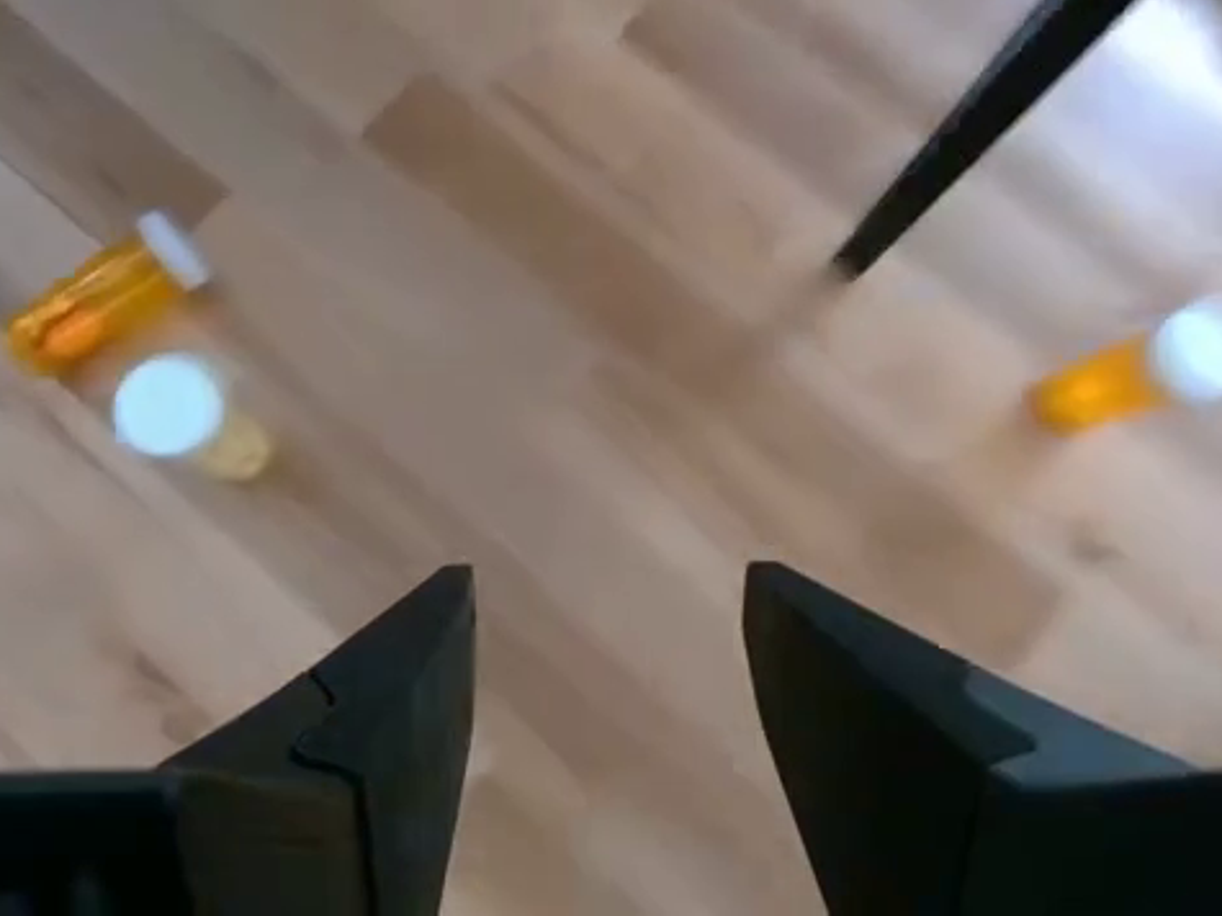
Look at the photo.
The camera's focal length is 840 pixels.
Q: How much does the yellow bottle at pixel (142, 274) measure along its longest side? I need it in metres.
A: 0.066
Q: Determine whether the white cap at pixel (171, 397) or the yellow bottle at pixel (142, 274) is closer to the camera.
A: white cap
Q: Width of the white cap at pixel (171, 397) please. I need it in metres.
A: 0.028
